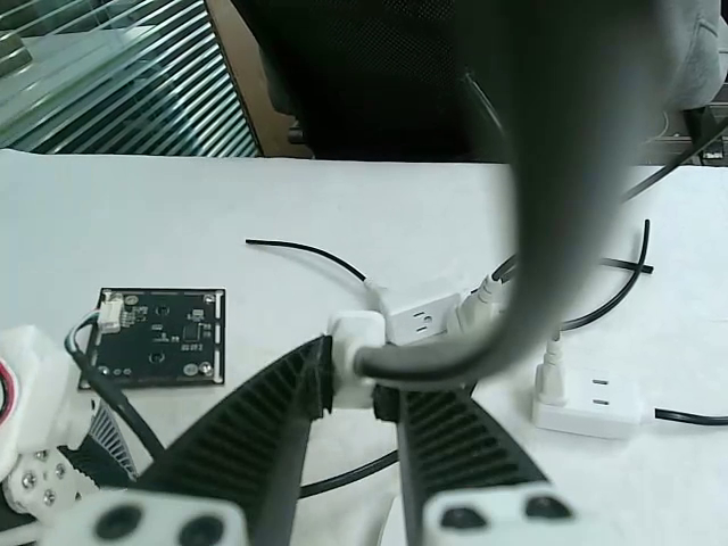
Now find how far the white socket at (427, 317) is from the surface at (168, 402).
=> ~166 mm
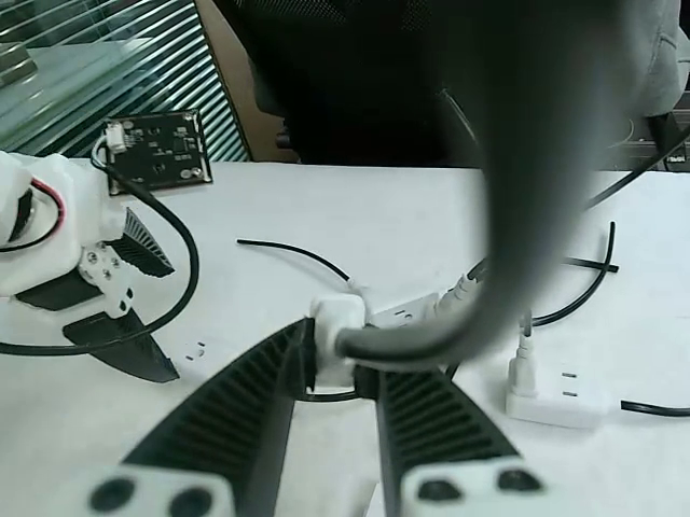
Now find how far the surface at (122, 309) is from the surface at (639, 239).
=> ~340 mm
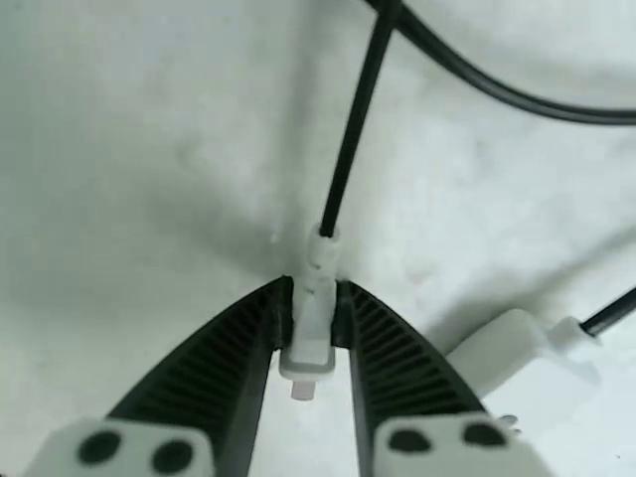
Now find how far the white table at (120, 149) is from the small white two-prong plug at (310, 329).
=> ~63 mm
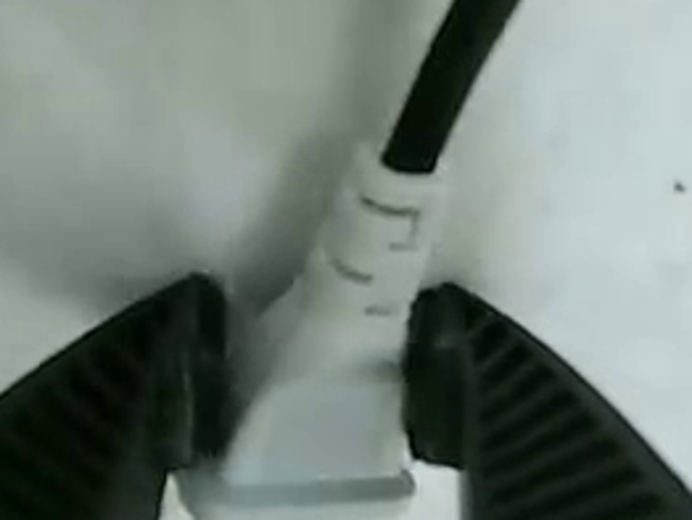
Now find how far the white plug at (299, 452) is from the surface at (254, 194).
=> ~29 mm
